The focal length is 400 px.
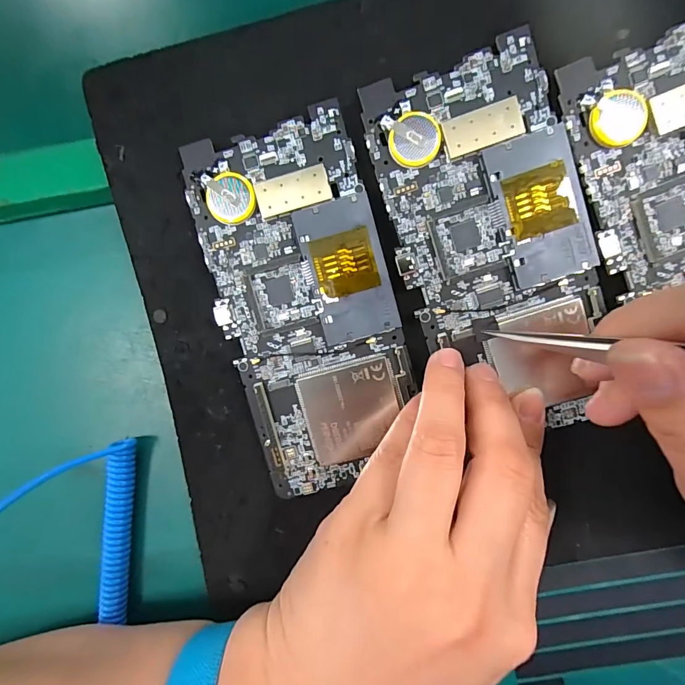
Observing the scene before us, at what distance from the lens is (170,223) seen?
0.18 metres

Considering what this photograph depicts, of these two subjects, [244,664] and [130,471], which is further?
[130,471]

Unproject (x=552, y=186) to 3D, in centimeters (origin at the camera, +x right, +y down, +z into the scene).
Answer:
(8.2, -6.1, 15.6)

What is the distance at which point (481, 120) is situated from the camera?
154mm

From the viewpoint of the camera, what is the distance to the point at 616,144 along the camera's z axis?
154mm

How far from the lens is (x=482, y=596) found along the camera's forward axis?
11.5 cm

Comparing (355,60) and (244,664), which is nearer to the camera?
(244,664)

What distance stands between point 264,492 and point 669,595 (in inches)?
7.42

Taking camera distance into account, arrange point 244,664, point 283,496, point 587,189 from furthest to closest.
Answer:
point 283,496
point 587,189
point 244,664

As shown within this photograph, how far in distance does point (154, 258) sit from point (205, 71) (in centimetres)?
8.1

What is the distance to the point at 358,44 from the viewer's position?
161 mm

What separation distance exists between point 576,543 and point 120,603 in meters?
0.21

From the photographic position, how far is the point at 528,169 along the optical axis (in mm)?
155

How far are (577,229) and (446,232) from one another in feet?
0.17

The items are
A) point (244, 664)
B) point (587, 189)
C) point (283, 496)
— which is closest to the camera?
point (244, 664)

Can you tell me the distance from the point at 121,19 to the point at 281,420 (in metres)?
1.41

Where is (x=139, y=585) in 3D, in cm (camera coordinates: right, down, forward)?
(-10.0, 12.0, 19.6)

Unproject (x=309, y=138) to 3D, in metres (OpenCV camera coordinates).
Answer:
(-0.014, -0.083, 0.163)

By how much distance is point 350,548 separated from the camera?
129mm

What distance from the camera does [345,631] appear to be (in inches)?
4.76

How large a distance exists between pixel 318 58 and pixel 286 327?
0.11 metres

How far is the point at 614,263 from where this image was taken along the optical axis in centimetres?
16.0
